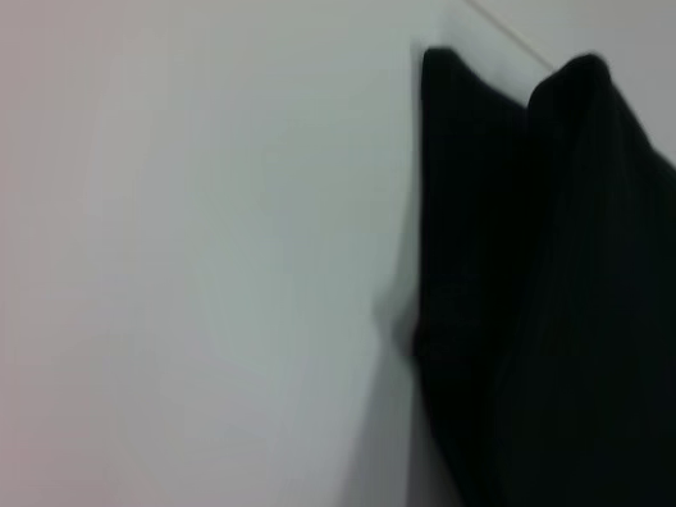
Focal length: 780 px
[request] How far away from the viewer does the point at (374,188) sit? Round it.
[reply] Approximately 10 inches.
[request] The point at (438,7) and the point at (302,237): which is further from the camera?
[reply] The point at (438,7).
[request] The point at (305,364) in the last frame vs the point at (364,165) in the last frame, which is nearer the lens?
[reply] The point at (305,364) in the last frame.
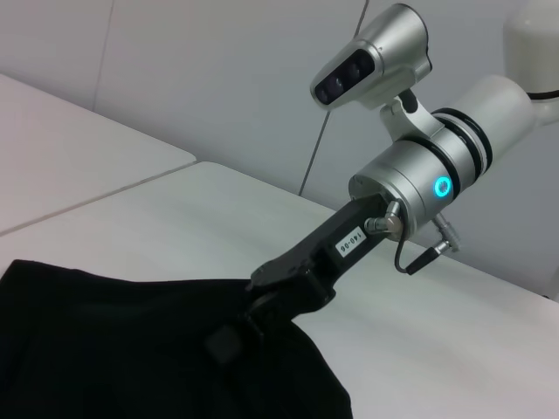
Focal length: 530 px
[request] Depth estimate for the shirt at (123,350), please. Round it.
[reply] Approximately 14 inches.
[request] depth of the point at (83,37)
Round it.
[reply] Approximately 34 inches.
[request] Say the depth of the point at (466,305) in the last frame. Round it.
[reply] Approximately 25 inches.
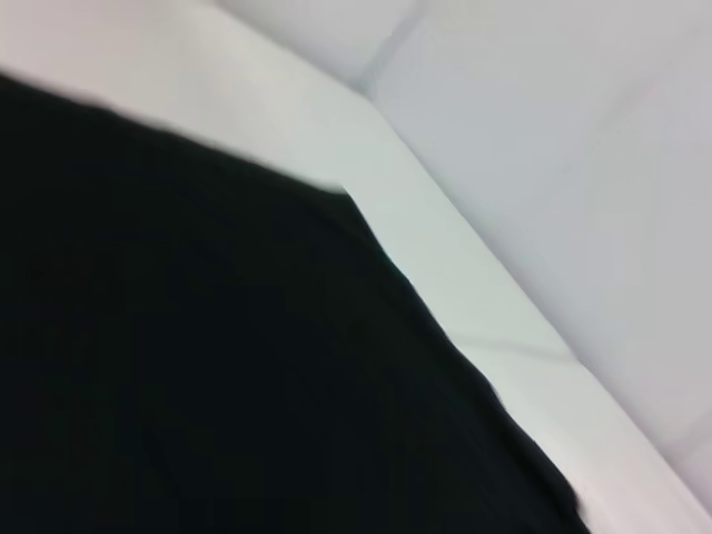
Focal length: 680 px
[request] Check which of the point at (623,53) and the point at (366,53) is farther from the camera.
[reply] The point at (366,53).
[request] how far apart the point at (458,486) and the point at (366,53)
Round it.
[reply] Approximately 35 inches.
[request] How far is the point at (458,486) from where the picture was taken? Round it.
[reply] Approximately 18 inches.
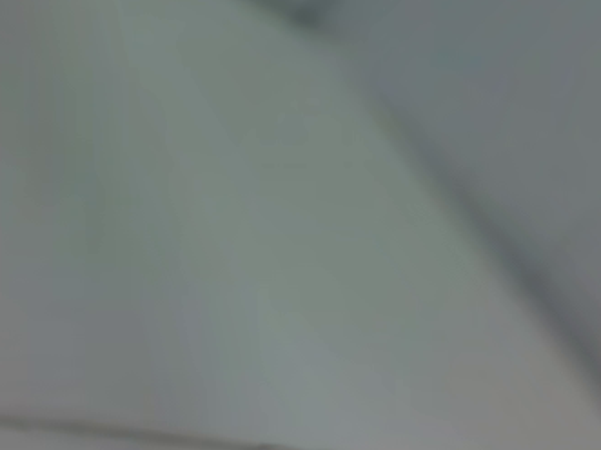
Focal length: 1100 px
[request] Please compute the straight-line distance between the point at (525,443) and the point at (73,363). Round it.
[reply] Approximately 12 inches.
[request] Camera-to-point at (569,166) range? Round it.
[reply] Approximately 31 inches.
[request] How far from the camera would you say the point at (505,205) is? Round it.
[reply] Approximately 32 inches.
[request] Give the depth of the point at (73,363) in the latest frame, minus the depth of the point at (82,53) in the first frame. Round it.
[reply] 7 inches.
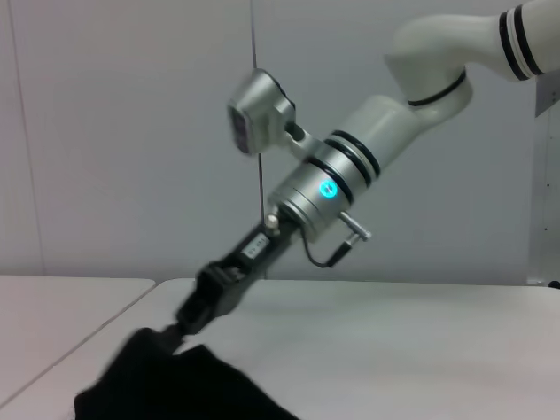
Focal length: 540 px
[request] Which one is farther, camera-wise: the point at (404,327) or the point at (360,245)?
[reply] The point at (360,245).
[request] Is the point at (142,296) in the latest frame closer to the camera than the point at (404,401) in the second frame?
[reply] No.
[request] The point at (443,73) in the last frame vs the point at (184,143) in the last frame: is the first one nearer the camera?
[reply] Yes.
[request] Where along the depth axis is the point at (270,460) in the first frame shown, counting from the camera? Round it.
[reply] Approximately 8 inches.
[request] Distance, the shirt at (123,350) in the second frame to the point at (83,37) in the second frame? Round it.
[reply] Approximately 26 inches.
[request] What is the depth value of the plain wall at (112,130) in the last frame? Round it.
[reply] Approximately 33 inches.
